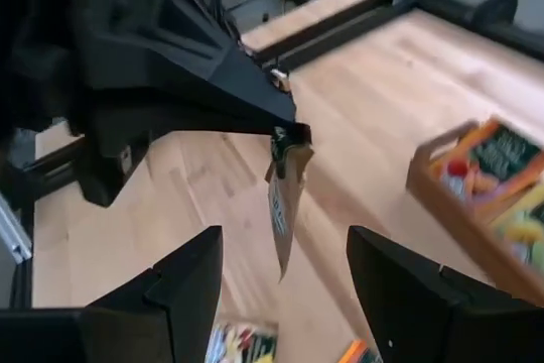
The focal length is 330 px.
How should I move — left/right, up/down — so the gripper aims at the brown cinnamon-apple tea packet seen at 292,152 in inches?
Answer: 0.1 inches right / 0.9 inches up
Determine if the end effector, advanced 2 inches along its pointing direction, would still be short of the brown cinnamon-apple tea packet seen at 292,152. Yes or no?
Answer: No
